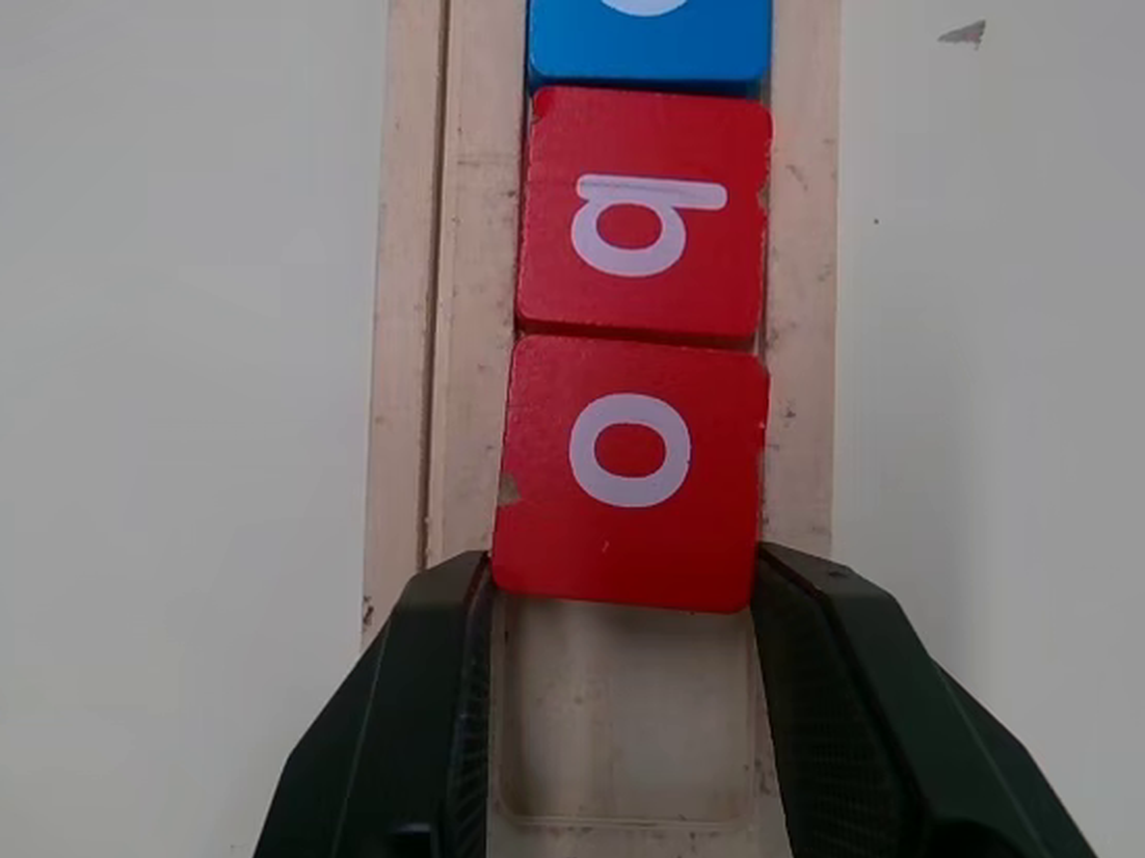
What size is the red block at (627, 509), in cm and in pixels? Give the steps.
True size ~ 3.0 cm
Edge pixels: (619, 601), (644, 345)
Size in pixels = sqrt((644 - 619)**2 + (601 - 345)**2) = 257 px
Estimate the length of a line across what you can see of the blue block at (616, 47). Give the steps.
True size ~ 3.1 cm
Edge pixels: (528, 47), (769, 47)
Size in pixels = 769 - 528 = 241 px
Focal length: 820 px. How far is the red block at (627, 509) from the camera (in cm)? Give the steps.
Distance = focal length * true size / size in pixels = 820 * 3.0 / 257 = 9.6 cm
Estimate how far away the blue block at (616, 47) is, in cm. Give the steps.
Distance = focal length * true size / size in pixels = 820 * 3.1 / 241 = 10.5 cm
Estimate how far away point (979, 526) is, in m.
0.126
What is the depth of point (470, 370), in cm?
11.7
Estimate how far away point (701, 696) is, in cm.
11.2
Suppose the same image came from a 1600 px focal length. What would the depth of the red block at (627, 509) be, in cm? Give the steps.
Distance = focal length * true size / size in pixels = 1600 * 3.0 / 257 = 18.7 cm
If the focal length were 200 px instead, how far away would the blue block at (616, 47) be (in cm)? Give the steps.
Distance = focal length * true size / size in pixels = 200 * 3.1 / 241 = 2.6 cm
